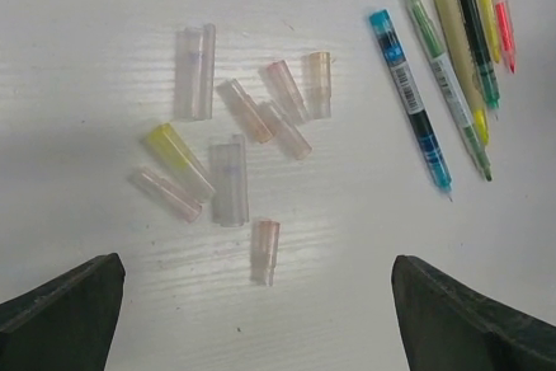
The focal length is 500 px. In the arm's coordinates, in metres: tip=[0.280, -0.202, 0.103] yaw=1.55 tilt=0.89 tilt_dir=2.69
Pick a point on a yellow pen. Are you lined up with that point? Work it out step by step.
Yellow pen: pixel (446, 3)
Where the gripper would land if it went straight down: (172, 227)
Offset right in the picture ≈ 0.159 m
Offset up in the picture ≈ 0.118 m
Picture right, in the arm's axes = (cos(yaw), sin(yaw)) = (cos(1.55), sin(1.55)) = (0.021, 1.000)
Picture up, in the arm's axes = (-sin(yaw), cos(yaw)) = (-1.000, 0.021)
Move = offset right · picture right + offset up · picture up = 0.159 · (0.021, 1.000) + 0.118 · (-1.000, 0.021) = (-0.115, 0.161) m
New position = tip + move = (0.280, -0.202) + (-0.115, 0.161) = (0.165, -0.041) m
Distance to move = √((-0.115)² + 0.161²) = 0.198 m
Lined up (within 0.02 m)? 0.198 ≥ 0.02, so no
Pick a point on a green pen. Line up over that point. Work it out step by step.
Green pen: pixel (423, 26)
Where the gripper would land if it went straight down: (172, 227)
Offset right in the picture ≈ 0.144 m
Offset up in the picture ≈ 0.104 m
Picture right, in the arm's axes = (cos(yaw), sin(yaw)) = (cos(1.55), sin(1.55)) = (0.021, 1.000)
Picture up, in the arm's axes = (-sin(yaw), cos(yaw)) = (-1.000, 0.021)
Move = offset right · picture right + offset up · picture up = 0.144 · (0.021, 1.000) + 0.104 · (-1.000, 0.021) = (-0.101, 0.146) m
New position = tip + move = (0.280, -0.202) + (-0.101, 0.146) = (0.179, -0.056) m
Distance to move = √((-0.101)² + 0.146²) = 0.178 m
Lined up before the move (within 0.02 m)? 0.178 ≥ 0.02, so no
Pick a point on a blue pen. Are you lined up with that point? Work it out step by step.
Blue pen: pixel (381, 22)
Where the gripper would land if it went straight down: (172, 227)
Offset right in the picture ≈ 0.114 m
Offset up in the picture ≈ 0.103 m
Picture right, in the arm's axes = (cos(yaw), sin(yaw)) = (cos(1.55), sin(1.55)) = (0.021, 1.000)
Picture up, in the arm's axes = (-sin(yaw), cos(yaw)) = (-1.000, 0.021)
Move = offset right · picture right + offset up · picture up = 0.114 · (0.021, 1.000) + 0.103 · (-1.000, 0.021) = (-0.101, 0.116) m
New position = tip + move = (0.280, -0.202) + (-0.101, 0.116) = (0.179, -0.086) m
Distance to move = √((-0.101)² + 0.116²) = 0.154 m
Lined up (within 0.02 m)? 0.154 ≥ 0.02, so no
